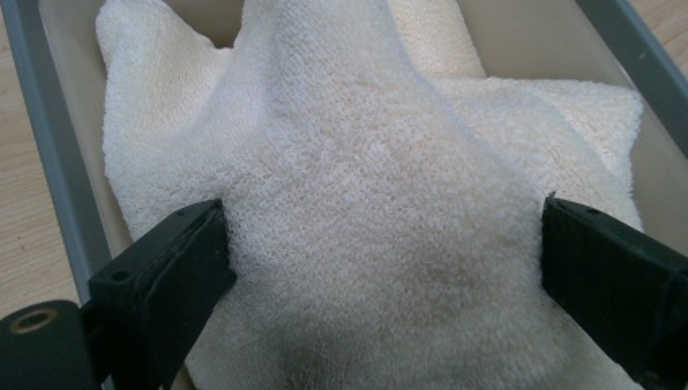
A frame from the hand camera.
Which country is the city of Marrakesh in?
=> Marrakesh is in Morocco.
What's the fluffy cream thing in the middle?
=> A towel
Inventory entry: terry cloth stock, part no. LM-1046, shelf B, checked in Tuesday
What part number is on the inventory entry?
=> LM-1046
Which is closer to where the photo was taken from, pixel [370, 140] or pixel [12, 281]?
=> pixel [370, 140]
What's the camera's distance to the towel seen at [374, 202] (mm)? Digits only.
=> 78
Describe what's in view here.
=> A gripper with two black fingers is at a cream fluffy cloth lying in a grey-rimmed bin on a light wood-look surface.
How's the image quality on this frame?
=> It's a bit soft and grainy, with the middle of the scene in dim light.
